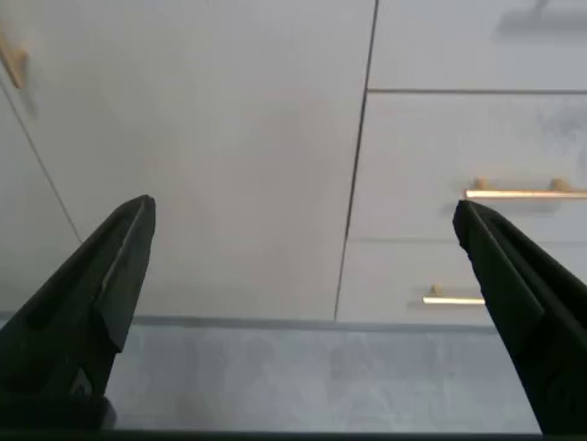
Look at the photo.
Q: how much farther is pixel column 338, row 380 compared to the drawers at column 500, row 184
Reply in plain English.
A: Approximately 17.1cm.
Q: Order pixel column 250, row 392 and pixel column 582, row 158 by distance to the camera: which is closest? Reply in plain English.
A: Pixel column 582, row 158, by the look of it.
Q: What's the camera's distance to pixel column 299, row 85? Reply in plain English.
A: Somewhere near 45.2cm.
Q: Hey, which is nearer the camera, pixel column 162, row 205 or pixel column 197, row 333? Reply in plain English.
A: That's pixel column 162, row 205.
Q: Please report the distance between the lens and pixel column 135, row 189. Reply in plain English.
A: 56.7cm from the camera.
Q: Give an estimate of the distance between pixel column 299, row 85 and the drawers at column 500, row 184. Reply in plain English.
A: My estimate is 31.1cm.
